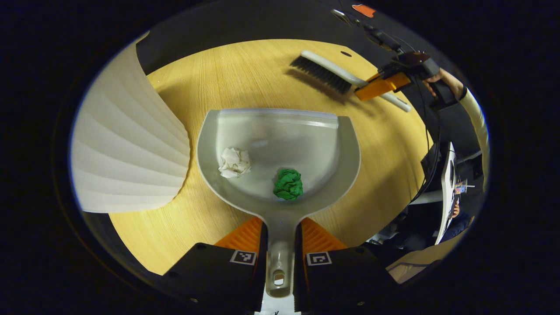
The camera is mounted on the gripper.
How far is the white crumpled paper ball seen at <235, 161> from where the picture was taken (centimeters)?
15.3 centimeters
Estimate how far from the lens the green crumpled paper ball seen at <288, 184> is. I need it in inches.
5.9 inches
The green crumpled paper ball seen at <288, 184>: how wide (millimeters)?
31 millimeters
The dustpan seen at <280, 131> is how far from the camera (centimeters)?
16.8 centimeters
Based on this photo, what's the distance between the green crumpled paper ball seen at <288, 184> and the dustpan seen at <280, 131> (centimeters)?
7.4 centimeters
